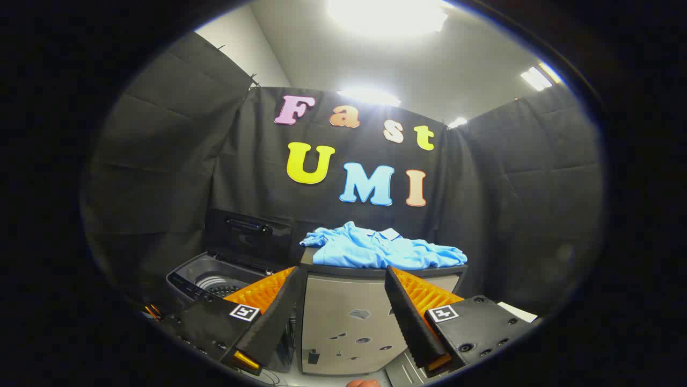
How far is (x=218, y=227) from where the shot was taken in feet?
1.732

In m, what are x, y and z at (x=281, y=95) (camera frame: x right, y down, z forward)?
(-0.551, -0.987, 1.116)

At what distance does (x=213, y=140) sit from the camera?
0.844 meters

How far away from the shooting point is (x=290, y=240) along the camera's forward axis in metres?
0.572

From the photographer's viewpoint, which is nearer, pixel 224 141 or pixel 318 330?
pixel 318 330

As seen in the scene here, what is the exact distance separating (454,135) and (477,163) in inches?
15.03

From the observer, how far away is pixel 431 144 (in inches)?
49.26

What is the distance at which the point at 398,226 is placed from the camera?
3.844 feet

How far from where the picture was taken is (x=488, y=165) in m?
0.818

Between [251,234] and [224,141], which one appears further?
[224,141]

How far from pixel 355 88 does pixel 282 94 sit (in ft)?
5.413

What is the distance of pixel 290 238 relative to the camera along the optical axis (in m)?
0.572

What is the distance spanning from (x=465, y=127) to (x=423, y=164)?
1.647 ft

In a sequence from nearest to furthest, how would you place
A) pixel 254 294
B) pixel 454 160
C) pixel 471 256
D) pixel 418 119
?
pixel 254 294 → pixel 471 256 → pixel 454 160 → pixel 418 119

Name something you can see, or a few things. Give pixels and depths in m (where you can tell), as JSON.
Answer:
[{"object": "grey cabinet", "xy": [349, 322], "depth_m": 0.291}, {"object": "perforated drum", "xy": [217, 287]}, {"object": "shirt", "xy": [381, 250]}]

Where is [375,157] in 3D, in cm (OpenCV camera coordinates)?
(18.9, -35.3, 120.4)

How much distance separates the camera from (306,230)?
109.5 cm

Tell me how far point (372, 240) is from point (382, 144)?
971mm
